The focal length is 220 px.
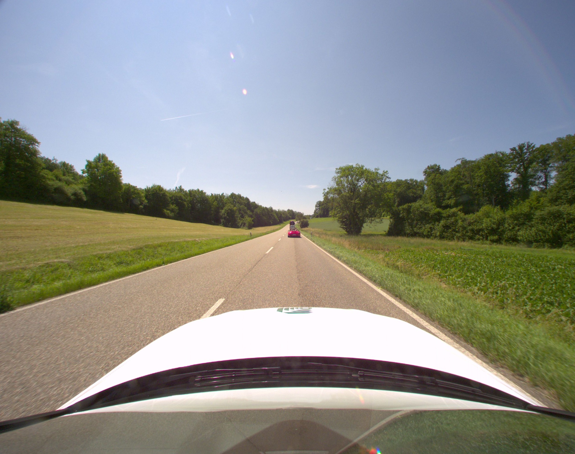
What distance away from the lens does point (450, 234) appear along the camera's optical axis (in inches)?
1751

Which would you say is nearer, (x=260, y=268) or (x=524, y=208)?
(x=260, y=268)

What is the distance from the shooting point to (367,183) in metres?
53.2

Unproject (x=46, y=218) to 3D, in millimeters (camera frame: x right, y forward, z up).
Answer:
(-24546, 21524, 698)

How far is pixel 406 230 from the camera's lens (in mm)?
53625

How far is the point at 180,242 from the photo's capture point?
1546 cm

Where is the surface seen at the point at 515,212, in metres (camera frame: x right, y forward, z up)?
(38.12, 36.57, 2.24)

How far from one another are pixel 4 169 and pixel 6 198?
15460 millimetres

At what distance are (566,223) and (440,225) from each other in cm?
1709

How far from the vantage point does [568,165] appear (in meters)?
74.0

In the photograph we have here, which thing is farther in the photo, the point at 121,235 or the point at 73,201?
the point at 73,201

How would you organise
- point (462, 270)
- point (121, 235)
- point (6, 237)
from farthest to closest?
point (121, 235) > point (462, 270) > point (6, 237)

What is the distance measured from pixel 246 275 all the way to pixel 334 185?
6108 cm

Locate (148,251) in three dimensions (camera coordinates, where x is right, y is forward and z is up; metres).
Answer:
(-7.62, 11.45, -1.36)

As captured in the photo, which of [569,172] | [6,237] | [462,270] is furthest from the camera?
[569,172]

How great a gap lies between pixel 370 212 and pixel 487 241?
24183mm

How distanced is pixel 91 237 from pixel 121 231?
520cm

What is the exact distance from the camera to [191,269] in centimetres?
763

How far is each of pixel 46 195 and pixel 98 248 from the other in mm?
56389

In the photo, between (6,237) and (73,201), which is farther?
(73,201)

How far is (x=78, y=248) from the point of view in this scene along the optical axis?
30.8ft

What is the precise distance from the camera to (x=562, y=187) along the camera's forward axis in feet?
238

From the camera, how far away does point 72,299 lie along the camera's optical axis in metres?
4.57
